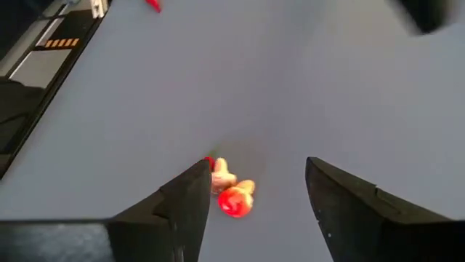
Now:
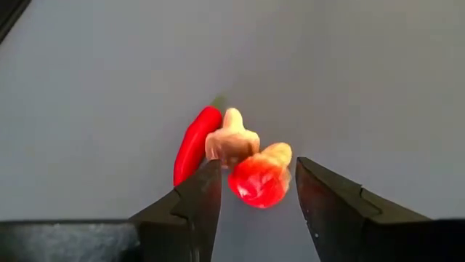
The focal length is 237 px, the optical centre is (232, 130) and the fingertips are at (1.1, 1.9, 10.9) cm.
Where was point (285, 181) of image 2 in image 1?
[250, 202]
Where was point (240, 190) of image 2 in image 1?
[223, 206]
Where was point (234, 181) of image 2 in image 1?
[219, 201]
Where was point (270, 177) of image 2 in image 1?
[241, 199]
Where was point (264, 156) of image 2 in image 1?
[237, 187]
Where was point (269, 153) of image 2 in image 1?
[240, 186]
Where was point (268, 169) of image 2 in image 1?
[239, 195]
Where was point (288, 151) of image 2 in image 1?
[251, 185]
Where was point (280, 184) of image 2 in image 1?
[246, 203]
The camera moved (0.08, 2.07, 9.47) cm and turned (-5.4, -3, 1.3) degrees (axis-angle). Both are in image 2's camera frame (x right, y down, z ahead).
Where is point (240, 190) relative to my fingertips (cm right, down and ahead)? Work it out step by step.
In image 1: (223, 206)
Lens distortion: small
Corrected for the turn = (223, 206) rotated by (5.4, 3, -1.3) degrees = (237, 182)
Parallax in y = 182 − 190 = -8 px, too small to triangulate
Estimated depth ≈ 10.8 cm
Right of the camera = (x − centre x) × depth / focal length = (240 − 232) × 10.8 / 237 = 0.4 cm
Down from the camera = (y − centre y) × depth / focal length = (190 − 130) × 10.8 / 237 = 2.7 cm
Offset = (right, down, depth) − fingertips = (0.4, 2.7, 10.8) − (1.1, 1.9, 10.9) = (-0.7, 0.8, -0.1) cm
Between the fingers? yes
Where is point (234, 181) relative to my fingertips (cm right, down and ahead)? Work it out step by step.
In image 1: (219, 201)
Lens distortion: small
Corrected for the turn = (219, 201) rotated by (5.4, 3, -1.3) degrees = (233, 177)
Parallax in y = 177 − 181 = -4 px, too small to triangulate
Estimated depth ≈ 10.9 cm
Right of the camera = (x − centre x) × depth / focal length = (234 − 232) × 10.9 / 237 = 0.1 cm
Down from the camera = (y − centre y) × depth / focal length = (181 − 130) × 10.9 / 237 = 2.3 cm
Offset = (right, down, depth) − fingertips = (0.1, 2.3, 10.9) − (1.1, 1.9, 10.9) = (-1.0, 0.4, 0.0) cm
Between the fingers? yes
